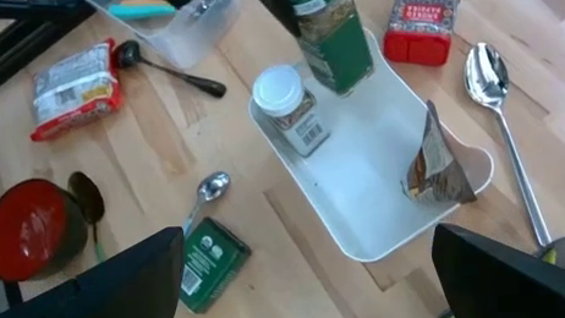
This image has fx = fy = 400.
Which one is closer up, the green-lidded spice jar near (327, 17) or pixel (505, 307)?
Pixel (505, 307)
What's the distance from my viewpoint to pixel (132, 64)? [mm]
552 mm
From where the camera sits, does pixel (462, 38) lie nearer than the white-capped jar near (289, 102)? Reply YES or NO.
NO
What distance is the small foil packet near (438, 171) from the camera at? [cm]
32.4 cm
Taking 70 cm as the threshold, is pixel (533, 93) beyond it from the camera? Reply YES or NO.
NO
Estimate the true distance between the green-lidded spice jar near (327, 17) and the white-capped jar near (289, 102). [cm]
7.5 cm
